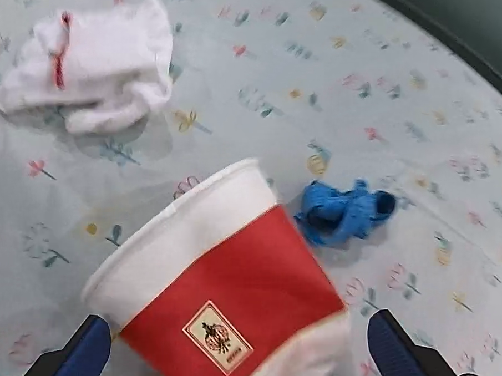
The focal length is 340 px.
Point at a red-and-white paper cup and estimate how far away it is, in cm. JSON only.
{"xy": [221, 295], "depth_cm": 11.0}
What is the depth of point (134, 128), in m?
0.164
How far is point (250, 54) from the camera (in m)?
0.196
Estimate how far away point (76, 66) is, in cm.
13.7
